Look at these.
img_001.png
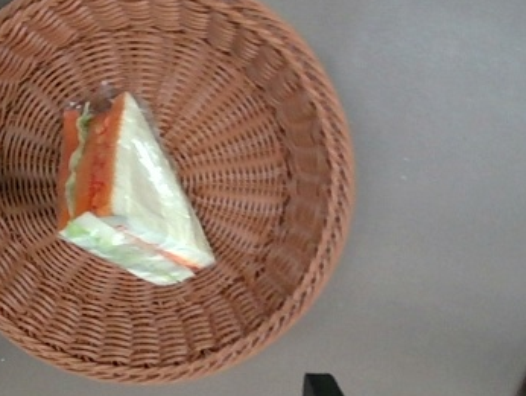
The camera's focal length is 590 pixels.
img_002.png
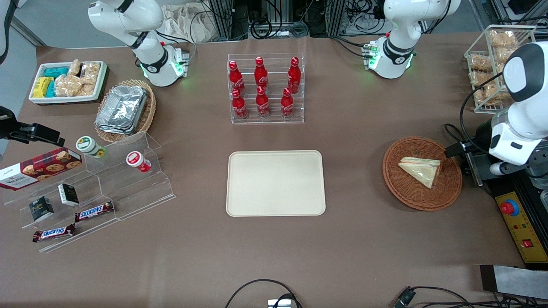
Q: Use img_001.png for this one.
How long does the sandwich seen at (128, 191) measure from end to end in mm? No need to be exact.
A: ~139 mm
